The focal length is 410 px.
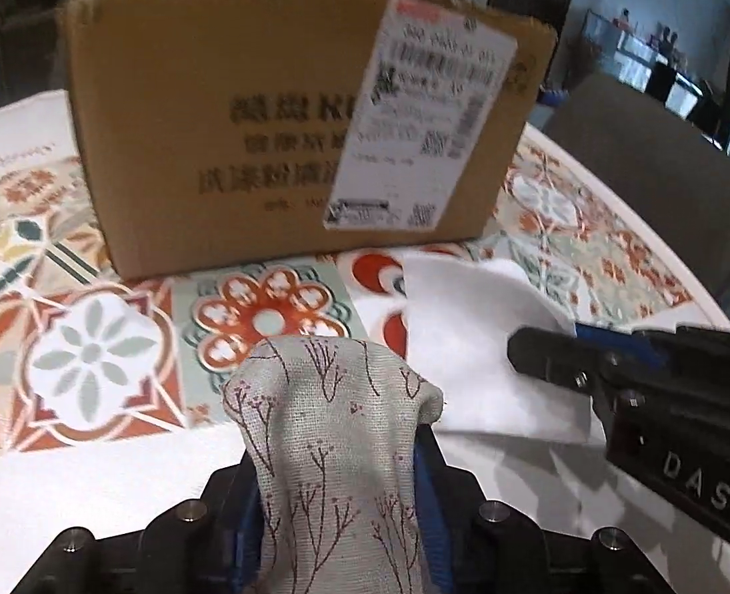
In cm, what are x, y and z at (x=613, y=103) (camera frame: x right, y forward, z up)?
(36.4, 47.1, 28.8)

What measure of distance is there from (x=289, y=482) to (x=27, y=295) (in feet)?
0.660

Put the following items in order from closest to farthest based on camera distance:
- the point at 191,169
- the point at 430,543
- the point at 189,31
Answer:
the point at 430,543 < the point at 189,31 < the point at 191,169

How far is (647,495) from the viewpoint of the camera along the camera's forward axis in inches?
6.28

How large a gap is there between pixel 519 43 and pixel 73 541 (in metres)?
0.252

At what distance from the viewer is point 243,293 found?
0.206 m

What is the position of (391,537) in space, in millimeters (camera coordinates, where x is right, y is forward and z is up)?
(7, 89, -59)

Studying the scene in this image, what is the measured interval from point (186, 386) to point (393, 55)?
6.72 inches

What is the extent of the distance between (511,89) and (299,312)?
16.4 centimetres

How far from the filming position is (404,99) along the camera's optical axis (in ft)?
0.581

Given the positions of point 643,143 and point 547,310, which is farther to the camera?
point 643,143

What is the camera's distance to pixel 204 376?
16.8 centimetres

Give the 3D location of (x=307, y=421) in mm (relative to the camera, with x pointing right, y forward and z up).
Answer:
(-15, 101, -32)

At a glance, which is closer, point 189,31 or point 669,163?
point 189,31

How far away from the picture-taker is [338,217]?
21.7cm

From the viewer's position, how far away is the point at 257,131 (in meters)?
0.164

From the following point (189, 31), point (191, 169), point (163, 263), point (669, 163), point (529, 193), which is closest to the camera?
point (189, 31)

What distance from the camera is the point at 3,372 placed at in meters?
0.142

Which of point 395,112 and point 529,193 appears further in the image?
point 529,193

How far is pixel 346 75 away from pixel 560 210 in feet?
0.883

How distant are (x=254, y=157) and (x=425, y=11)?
0.102 meters

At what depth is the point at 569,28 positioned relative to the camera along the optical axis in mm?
2148

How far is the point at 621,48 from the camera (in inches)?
89.68
